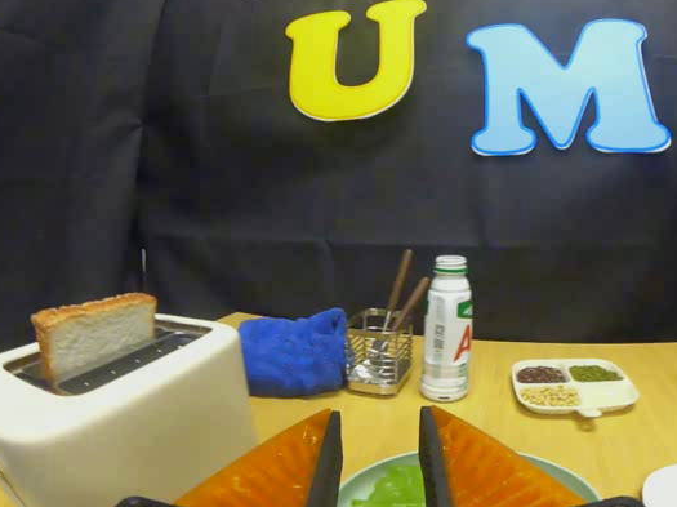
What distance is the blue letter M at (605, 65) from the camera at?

61 cm

